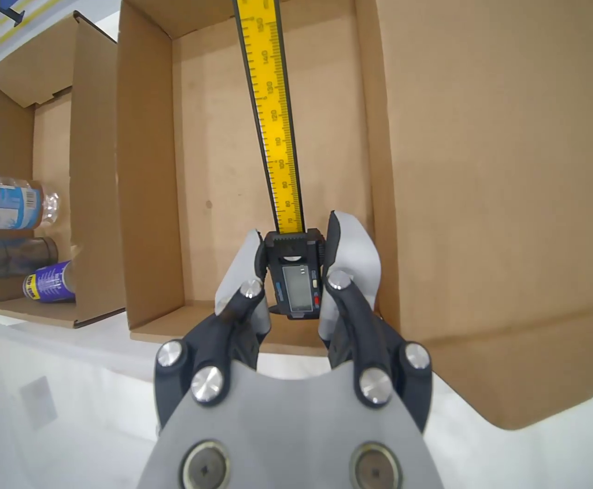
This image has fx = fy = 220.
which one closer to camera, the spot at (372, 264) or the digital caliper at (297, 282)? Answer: the spot at (372, 264)
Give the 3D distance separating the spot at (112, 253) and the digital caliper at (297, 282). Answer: about 23.1 cm
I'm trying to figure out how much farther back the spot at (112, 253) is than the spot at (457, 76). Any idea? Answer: about 10.8 cm
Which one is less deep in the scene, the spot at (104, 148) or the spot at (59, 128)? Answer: the spot at (104, 148)
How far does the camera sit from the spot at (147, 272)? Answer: about 19.7 cm
